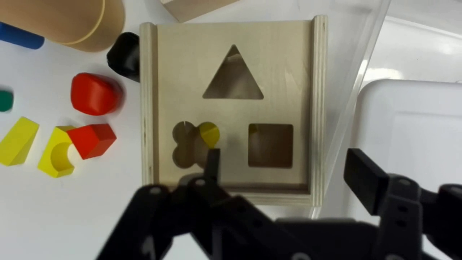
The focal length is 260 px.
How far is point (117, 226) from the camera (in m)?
0.091
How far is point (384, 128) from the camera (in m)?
0.204
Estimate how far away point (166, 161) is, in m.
0.217
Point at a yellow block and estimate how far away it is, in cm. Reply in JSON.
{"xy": [16, 142], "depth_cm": 35.9}
